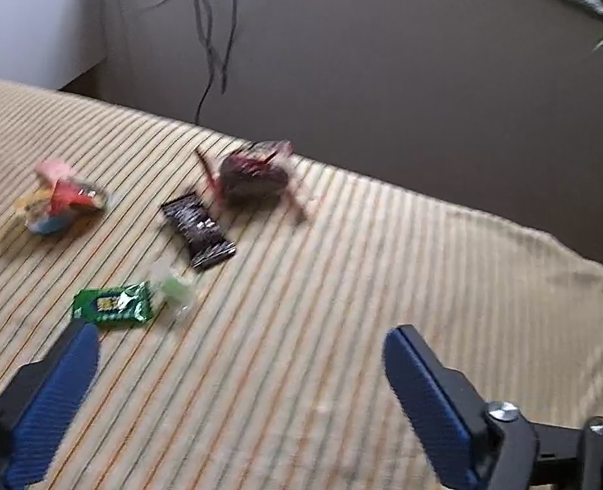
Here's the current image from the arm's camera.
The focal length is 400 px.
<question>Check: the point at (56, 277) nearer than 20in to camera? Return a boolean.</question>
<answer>true</answer>
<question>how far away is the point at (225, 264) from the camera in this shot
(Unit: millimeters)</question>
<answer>Somewhere near 231mm.</answer>
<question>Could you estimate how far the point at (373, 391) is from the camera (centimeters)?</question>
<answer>About 19.4cm from the camera.</answer>
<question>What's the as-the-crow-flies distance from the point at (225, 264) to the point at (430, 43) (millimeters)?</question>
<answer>Approximately 442mm.</answer>
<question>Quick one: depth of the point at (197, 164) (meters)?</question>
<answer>0.282m from the camera.</answer>
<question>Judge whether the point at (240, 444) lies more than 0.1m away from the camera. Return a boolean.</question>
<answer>true</answer>
